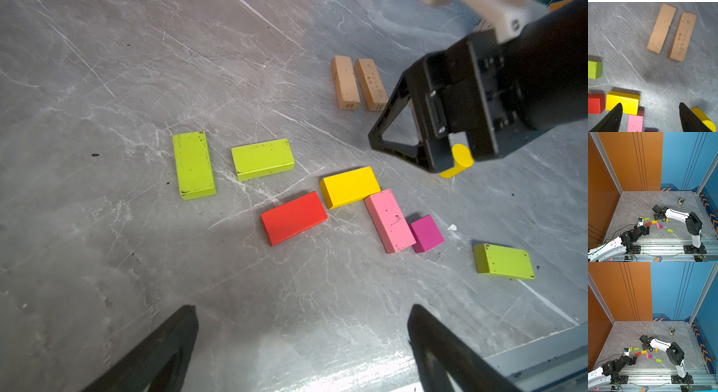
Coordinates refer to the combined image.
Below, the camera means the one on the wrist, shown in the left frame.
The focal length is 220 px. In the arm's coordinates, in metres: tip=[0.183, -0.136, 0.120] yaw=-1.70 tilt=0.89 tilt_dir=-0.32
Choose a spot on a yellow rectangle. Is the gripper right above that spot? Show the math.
Yellow rectangle: pixel (350, 187)
Where the gripper would land: (272, 305)
Gap right in the image ≈ 0.077 m
Gap up in the image ≈ 0.107 m
Image right, in the arm's axes = (cos(yaw), sin(yaw)) = (cos(-1.70), sin(-1.70)) = (-0.129, -0.992)
Image up, in the arm's axes = (-sin(yaw), cos(yaw)) = (0.992, -0.129)
Move = gap right × image right + gap up × image up = 0.077 × (-0.129, -0.992) + 0.107 × (0.992, -0.129) = (0.096, -0.090) m
Goal = tip + move = (0.183, -0.136) + (0.096, -0.090) = (0.279, -0.226) m
Length of the move = √(0.096² + (-0.090)²) = 0.132 m
Lined up (within 0.02 m)? 0.132 ≥ 0.02, so no
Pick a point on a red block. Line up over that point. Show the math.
Red block: pixel (294, 217)
Where the gripper would land: (272, 305)
Gap right in the image ≈ 0.015 m
Gap up in the image ≈ 0.072 m
Image right, in the arm's axes = (cos(yaw), sin(yaw)) = (cos(-1.70), sin(-1.70)) = (-0.129, -0.992)
Image up, in the arm's axes = (-sin(yaw), cos(yaw)) = (0.992, -0.129)
Move = gap right × image right + gap up × image up = 0.015 × (-0.129, -0.992) + 0.072 × (0.992, -0.129) = (0.069, -0.024) m
Goal = tip + move = (0.183, -0.136) + (0.069, -0.024) = (0.252, -0.160) m
Length of the move = √(0.069² + (-0.024)²) = 0.073 m
Already lined up (within 0.02 m)? 0.073 ≥ 0.02, so no
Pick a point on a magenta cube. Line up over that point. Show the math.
Magenta cube: pixel (426, 233)
Where the gripper would land: (272, 305)
Gap right in the image ≈ 0.160 m
Gap up in the image ≈ 0.062 m
Image right, in the arm's axes = (cos(yaw), sin(yaw)) = (cos(-1.70), sin(-1.70)) = (-0.129, -0.992)
Image up, in the arm's axes = (-sin(yaw), cos(yaw)) = (0.992, -0.129)
Move = gap right × image right + gap up × image up = 0.160 × (-0.129, -0.992) + 0.062 × (0.992, -0.129) = (0.041, -0.167) m
Goal = tip + move = (0.183, -0.136) + (0.041, -0.167) = (0.224, -0.303) m
Length of the move = √(0.041² + (-0.167)²) = 0.172 m
Already lined up (within 0.02 m)? 0.172 ≥ 0.02, so no
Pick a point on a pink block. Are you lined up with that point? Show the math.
Pink block: pixel (390, 220)
Where the gripper would land: (272, 305)
Gap right in the image ≈ 0.118 m
Gap up in the image ≈ 0.074 m
Image right, in the arm's axes = (cos(yaw), sin(yaw)) = (cos(-1.70), sin(-1.70)) = (-0.129, -0.992)
Image up, in the arm's axes = (-sin(yaw), cos(yaw)) = (0.992, -0.129)
Move = gap right × image right + gap up × image up = 0.118 × (-0.129, -0.992) + 0.074 × (0.992, -0.129) = (0.058, -0.127) m
Goal = tip + move = (0.183, -0.136) + (0.058, -0.127) = (0.241, -0.263) m
Length of the move = √(0.058² + (-0.127)²) = 0.140 m
Lined up (within 0.02 m)? 0.140 ≥ 0.02, so no
